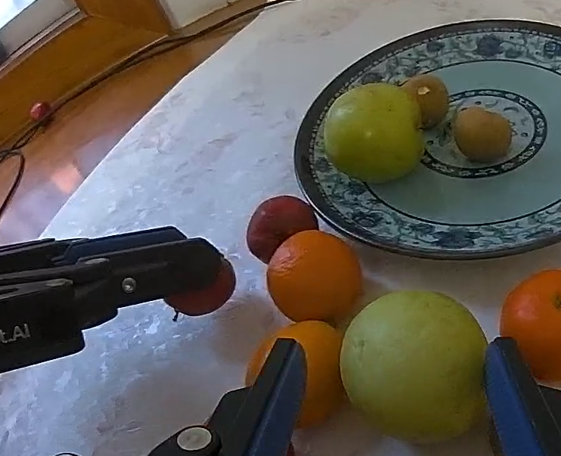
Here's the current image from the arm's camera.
Q1. Identify whichever of point (511, 356) and point (222, 125) lies farther from the camera. Tell me briefly.
A1. That would be point (222, 125).

Q2. Tell me the distance from the viewpoint to point (357, 51). [centimeters] Tell me briefly.
A2. 31.4 cm, roughly.

Q3. Estimate the camera's range to point (319, 334). [centimeters] Tell me briefly.
A3. 15.1 cm from the camera.

Q4. how far apart point (222, 125) and point (511, 356)
[centimeters] Tell me briefly.
A4. That's roughly 25.9 cm.

